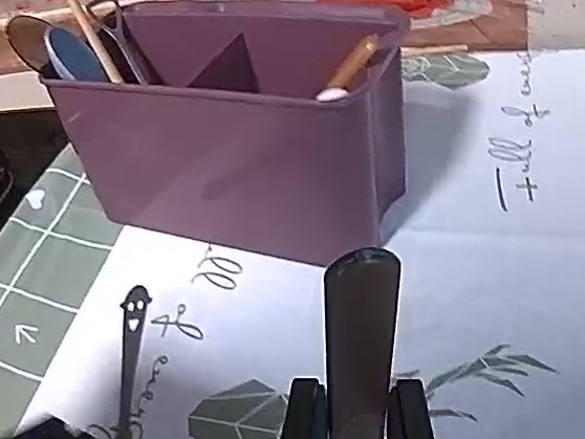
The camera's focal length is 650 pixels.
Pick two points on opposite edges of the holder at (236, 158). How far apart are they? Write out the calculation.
True span ≈ 13.9 cm
Opposite edges: (224, 246), (228, 0)
Apparent span = √((228 − 224)² + (246 − 0)²) = 246 px
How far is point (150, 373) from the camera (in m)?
0.30
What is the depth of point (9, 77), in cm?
55.9
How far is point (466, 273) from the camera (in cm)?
32.6
